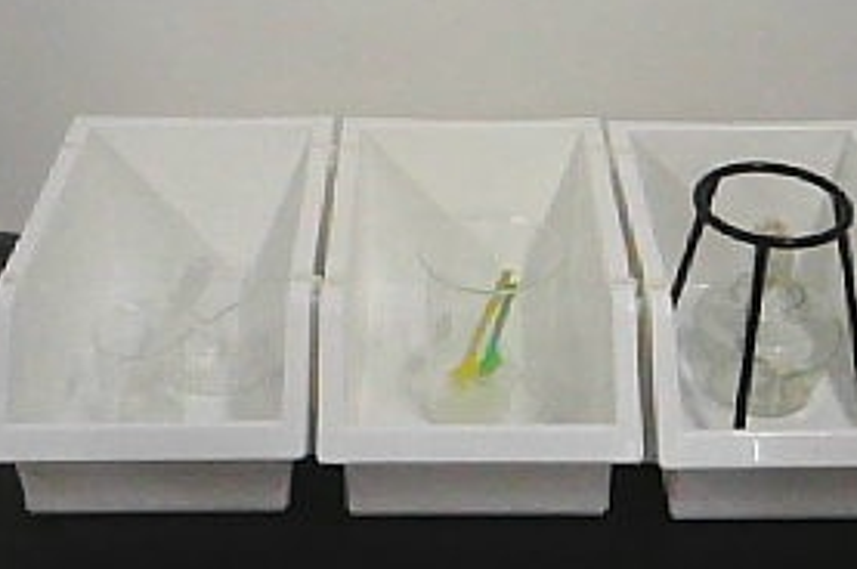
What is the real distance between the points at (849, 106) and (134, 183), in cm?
44.6
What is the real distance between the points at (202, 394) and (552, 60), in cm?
29.6
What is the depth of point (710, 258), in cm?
92.0
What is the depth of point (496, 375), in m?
0.847
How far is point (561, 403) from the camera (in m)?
0.837
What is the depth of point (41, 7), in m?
0.935
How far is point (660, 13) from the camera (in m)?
0.941
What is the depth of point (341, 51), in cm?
95.2
